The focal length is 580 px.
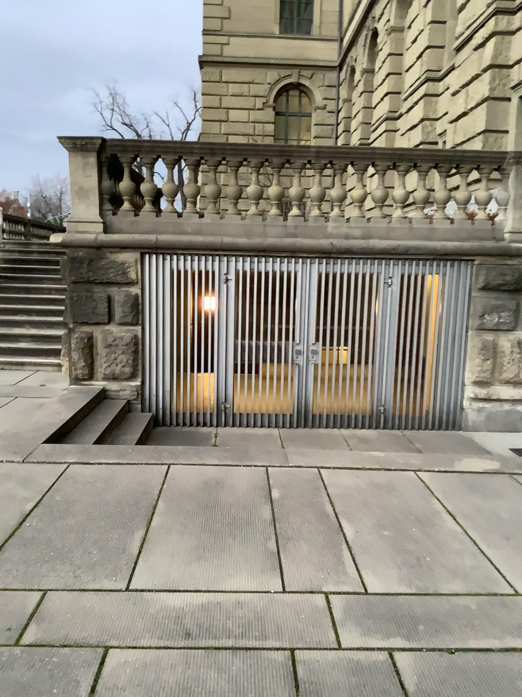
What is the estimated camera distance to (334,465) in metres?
4.48

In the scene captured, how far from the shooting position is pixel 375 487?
4.06 m

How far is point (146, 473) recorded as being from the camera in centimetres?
419

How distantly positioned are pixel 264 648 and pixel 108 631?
2.13ft

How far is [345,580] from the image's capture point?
2.86m

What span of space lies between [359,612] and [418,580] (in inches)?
18.0

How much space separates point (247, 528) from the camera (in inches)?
133

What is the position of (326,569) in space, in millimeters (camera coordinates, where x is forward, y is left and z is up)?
(2955, -339, -1165)

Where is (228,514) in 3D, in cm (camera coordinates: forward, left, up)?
(356, 19, -107)

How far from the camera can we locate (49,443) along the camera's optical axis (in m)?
4.71

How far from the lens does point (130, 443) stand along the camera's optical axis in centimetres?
485

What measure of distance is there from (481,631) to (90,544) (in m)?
1.97

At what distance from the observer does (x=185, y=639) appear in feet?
7.79

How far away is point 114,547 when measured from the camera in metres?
3.09

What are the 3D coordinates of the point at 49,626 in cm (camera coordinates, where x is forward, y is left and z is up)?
(242, 88, -119)

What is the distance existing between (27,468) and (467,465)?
3.32 meters
